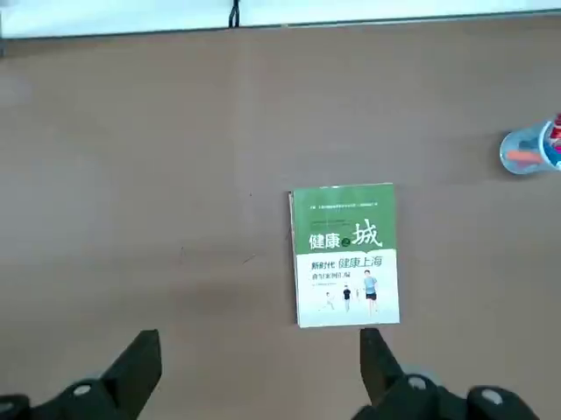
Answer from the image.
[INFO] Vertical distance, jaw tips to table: 47 centimetres
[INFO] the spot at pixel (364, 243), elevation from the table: 4 centimetres
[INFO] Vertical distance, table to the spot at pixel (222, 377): 0 centimetres
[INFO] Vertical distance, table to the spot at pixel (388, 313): 4 centimetres
